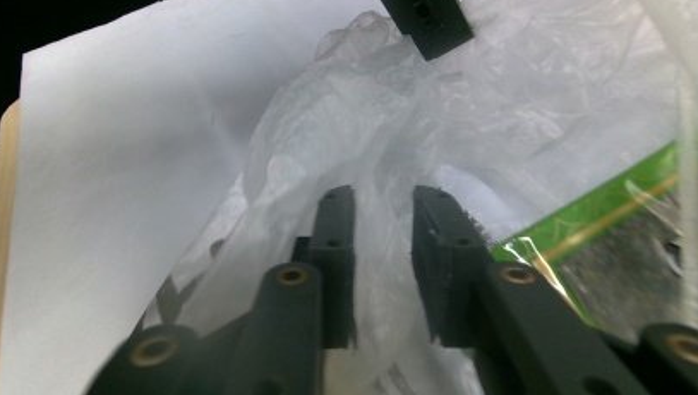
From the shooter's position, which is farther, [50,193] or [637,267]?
[50,193]

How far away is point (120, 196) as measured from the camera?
0.554 feet

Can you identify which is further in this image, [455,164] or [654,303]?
[455,164]

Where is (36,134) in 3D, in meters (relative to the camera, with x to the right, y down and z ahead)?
(-0.170, -0.034, 0.202)

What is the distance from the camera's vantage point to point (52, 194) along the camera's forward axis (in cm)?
17.6

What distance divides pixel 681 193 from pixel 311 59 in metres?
0.164

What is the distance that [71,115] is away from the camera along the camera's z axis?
20.6 cm

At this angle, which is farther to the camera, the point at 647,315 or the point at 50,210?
the point at 50,210

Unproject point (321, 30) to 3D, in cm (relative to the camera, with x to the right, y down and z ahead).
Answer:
(-1.5, -9.4, 20.9)

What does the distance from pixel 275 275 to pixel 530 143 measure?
0.108 m

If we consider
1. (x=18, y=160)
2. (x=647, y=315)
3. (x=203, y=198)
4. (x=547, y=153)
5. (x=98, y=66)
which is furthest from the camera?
(x=98, y=66)

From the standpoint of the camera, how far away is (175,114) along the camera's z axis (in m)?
0.192

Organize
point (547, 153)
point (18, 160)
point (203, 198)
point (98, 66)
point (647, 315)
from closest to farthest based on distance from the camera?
1. point (647, 315)
2. point (547, 153)
3. point (203, 198)
4. point (18, 160)
5. point (98, 66)

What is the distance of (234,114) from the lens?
185 mm

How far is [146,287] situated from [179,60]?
0.138 m

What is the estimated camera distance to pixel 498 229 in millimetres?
111

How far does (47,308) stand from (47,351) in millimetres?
18

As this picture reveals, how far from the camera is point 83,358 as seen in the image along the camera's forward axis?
0.132 metres

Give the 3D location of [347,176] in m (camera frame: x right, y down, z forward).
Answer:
(-0.001, -0.007, 0.114)

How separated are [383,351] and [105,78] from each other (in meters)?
0.226

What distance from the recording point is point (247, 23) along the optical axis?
225mm

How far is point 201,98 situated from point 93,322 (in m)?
0.114

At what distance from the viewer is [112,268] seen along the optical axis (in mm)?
150
